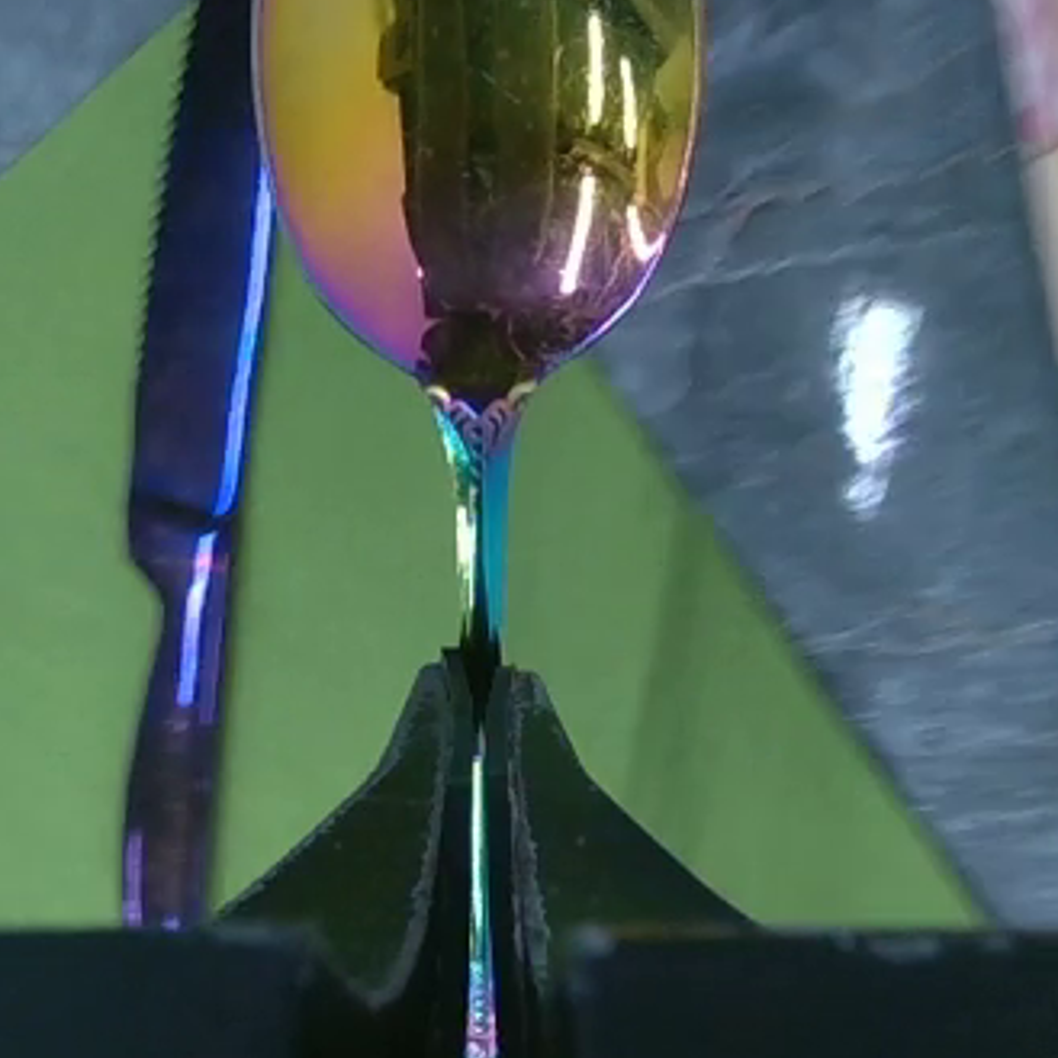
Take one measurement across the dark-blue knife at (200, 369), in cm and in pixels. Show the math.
True size: about 1.9 cm
Endpoints: (139, 364), (254, 375)
Apparent size = sqrt((254 - 139)^2 + (375 - 364)^2) = 116 px
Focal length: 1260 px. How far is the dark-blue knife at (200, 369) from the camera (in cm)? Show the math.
Depth = focal length * true size / apparent size = 1260 * 1.9 / 116 = 20.6 cm
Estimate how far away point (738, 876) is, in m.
0.219
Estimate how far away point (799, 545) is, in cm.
19.8
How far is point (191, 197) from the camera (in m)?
0.194
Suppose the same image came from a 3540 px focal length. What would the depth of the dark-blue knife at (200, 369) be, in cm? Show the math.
Depth = focal length * true size / apparent size = 3540 * 1.9 / 116 = 58.0 cm
